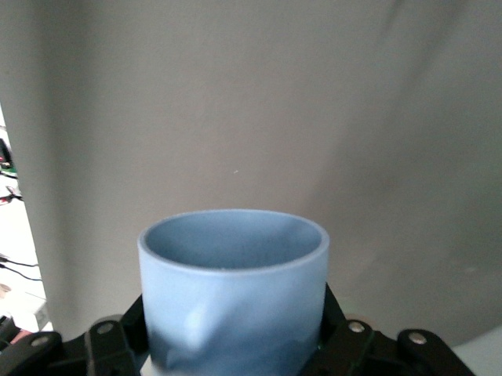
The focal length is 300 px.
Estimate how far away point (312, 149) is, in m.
0.536
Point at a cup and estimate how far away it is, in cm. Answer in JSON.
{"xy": [234, 277], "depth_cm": 8.8}
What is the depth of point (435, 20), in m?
0.391
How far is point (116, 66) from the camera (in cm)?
51.6
